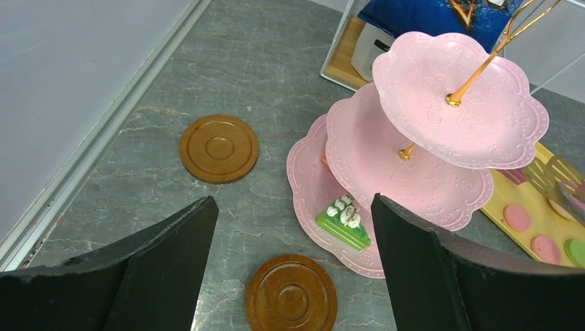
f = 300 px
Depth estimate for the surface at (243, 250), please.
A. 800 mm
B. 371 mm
B. 371 mm

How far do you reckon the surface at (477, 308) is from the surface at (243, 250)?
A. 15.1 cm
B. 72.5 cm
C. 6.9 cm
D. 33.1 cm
D. 33.1 cm

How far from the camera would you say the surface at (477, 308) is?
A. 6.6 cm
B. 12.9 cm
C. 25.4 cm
A. 6.6 cm

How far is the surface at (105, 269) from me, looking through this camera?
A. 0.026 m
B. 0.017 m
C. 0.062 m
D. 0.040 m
C. 0.062 m

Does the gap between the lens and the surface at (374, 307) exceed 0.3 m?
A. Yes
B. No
A. Yes

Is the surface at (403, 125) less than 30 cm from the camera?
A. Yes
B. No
A. Yes

